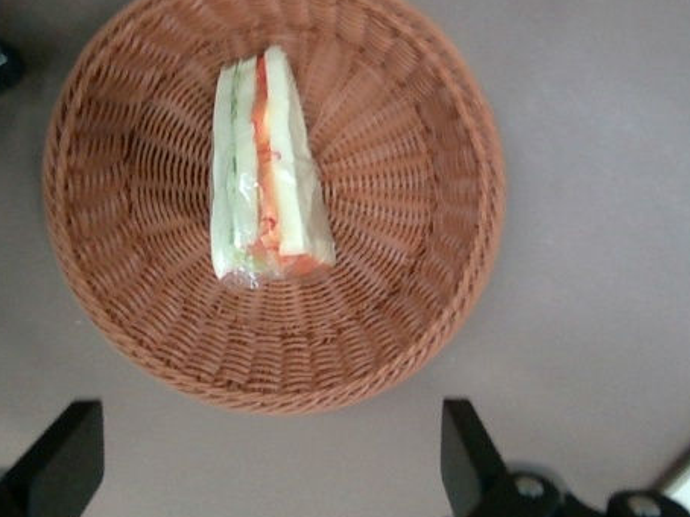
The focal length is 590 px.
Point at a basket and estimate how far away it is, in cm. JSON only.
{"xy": [136, 256], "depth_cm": 39.6}
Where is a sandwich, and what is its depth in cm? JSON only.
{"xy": [266, 172], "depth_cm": 35.0}
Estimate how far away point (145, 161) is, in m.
0.40
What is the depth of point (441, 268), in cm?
39.8
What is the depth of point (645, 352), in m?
0.44
